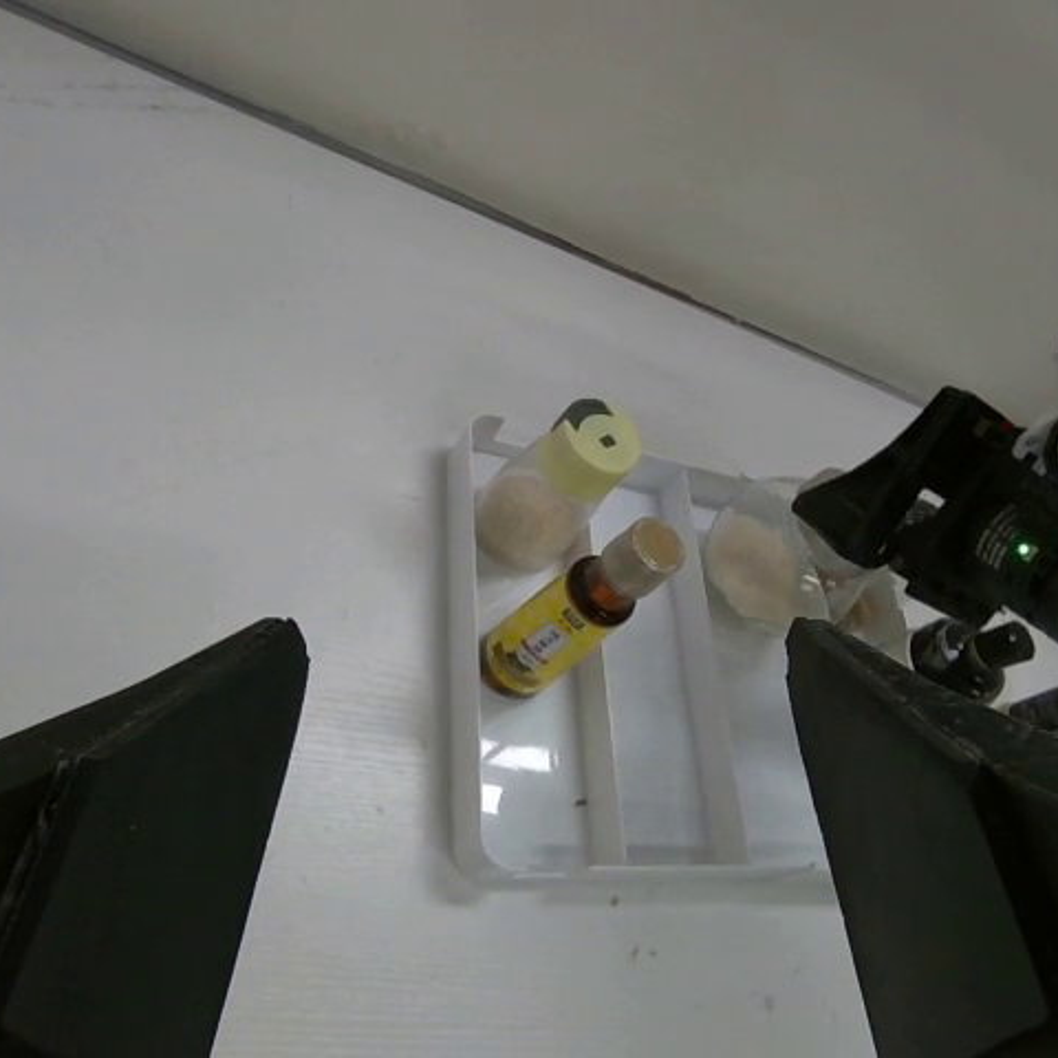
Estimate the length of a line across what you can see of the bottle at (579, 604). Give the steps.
Real span: about 3.6 cm
Endpoints: (558, 578), (605, 637)
Apparent span = sqrt((605 - 558)^2 + (637 - 578)^2) = 75 px
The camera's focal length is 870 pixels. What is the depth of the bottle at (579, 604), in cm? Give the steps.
Distance = focal length * real span / apparent span = 870 * 3.6 / 75 = 41.8 cm
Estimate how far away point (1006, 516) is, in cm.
39.9
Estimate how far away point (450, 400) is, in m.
0.56
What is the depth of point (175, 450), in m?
0.45
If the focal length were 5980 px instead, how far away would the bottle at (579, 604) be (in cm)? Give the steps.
Distance = focal length * real span / apparent span = 5980 * 3.6 / 75 = 287.0 cm
